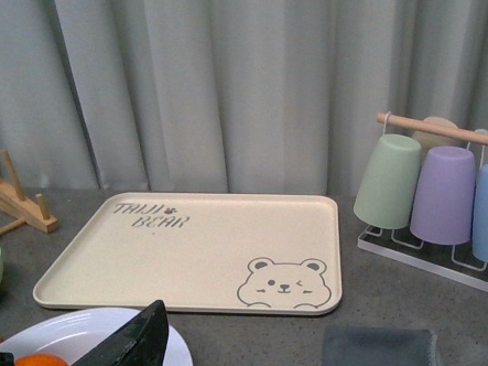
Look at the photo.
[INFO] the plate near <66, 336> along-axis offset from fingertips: 24.9 centimeters.
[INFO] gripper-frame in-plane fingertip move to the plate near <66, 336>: 25.4 centimeters left; 26.8 centimeters down.
